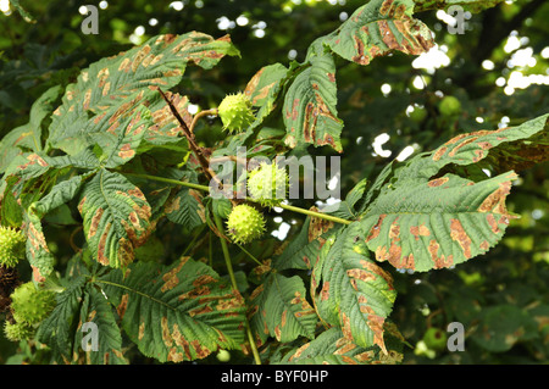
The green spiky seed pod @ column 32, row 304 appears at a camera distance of 85.2 centimetres.
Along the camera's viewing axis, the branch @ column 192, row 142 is 80.0 centimetres out.
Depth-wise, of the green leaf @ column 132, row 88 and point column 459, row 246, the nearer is point column 459, row 246.
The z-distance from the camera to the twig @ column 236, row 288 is 84.8 centimetres.
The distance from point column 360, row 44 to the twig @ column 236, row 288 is 26.2 centimetres.
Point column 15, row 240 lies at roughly 82.3 centimetres from the camera.
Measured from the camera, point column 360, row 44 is 77.2 centimetres away.
